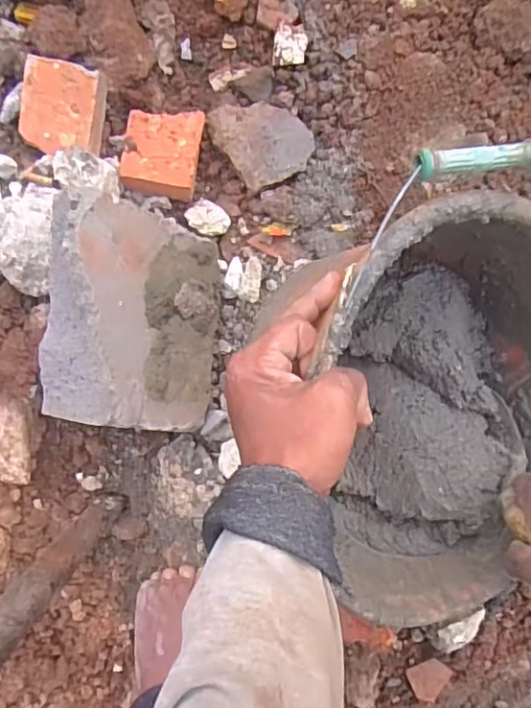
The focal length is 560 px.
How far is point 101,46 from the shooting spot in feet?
2.001

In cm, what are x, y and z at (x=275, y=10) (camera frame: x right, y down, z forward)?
(1.1, -38.8, 63.3)

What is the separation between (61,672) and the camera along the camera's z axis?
0.610 meters

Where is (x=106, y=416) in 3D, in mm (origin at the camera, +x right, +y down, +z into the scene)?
(-141, 56, 498)

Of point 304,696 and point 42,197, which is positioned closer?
point 304,696

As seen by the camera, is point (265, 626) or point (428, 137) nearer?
point (265, 626)

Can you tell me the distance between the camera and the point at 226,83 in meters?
0.648

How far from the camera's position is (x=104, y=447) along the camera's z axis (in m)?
0.632

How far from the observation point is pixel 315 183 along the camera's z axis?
24.71 inches

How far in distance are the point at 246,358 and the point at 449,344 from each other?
0.201 metres

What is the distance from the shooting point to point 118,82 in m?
0.614

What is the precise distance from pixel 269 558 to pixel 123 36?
59.5 centimetres

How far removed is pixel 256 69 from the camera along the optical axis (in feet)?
2.106

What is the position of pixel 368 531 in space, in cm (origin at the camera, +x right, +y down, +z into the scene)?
(8.6, 14.8, 46.7)

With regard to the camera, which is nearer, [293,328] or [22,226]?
[293,328]

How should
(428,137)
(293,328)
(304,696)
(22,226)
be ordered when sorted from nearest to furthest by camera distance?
(304,696) → (293,328) → (22,226) → (428,137)

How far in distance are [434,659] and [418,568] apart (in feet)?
0.851

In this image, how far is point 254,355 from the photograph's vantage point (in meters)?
0.317

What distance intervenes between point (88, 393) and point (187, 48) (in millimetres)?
430

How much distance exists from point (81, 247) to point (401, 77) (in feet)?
1.304

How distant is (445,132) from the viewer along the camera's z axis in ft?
1.947

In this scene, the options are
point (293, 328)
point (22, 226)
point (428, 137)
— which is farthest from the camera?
point (428, 137)

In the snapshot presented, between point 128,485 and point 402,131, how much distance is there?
19.34 inches
